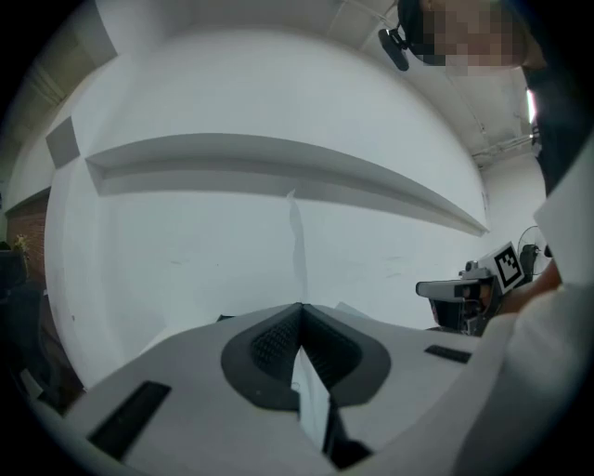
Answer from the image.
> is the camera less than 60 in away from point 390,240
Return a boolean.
True
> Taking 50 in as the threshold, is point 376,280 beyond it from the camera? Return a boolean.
False
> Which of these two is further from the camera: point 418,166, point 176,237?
point 418,166
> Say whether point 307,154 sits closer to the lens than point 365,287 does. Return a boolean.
True
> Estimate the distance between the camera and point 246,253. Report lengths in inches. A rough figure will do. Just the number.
20
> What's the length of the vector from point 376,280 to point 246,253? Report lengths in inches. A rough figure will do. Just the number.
26
